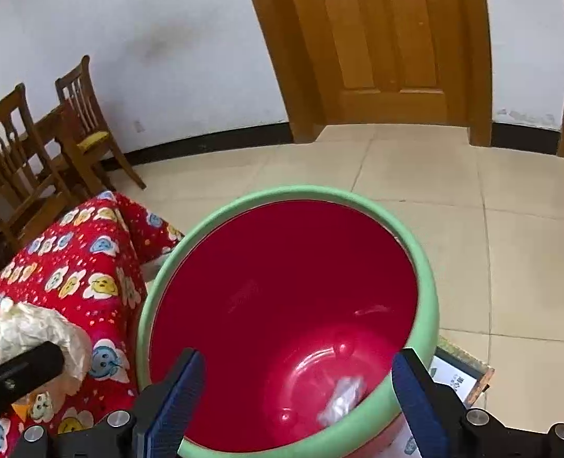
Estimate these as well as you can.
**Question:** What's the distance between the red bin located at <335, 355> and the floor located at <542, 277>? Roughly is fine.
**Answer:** Approx. 715 mm.

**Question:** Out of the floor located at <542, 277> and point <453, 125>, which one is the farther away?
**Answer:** Point <453, 125>.

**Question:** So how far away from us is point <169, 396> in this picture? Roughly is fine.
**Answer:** Approx. 80 mm.

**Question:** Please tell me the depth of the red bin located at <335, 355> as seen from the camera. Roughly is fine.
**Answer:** Approx. 412 mm.

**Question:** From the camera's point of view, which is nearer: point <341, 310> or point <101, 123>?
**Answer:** Point <341, 310>.

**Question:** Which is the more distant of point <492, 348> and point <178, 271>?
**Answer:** Point <492, 348>.

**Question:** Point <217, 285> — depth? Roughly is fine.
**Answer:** Approx. 331 mm.

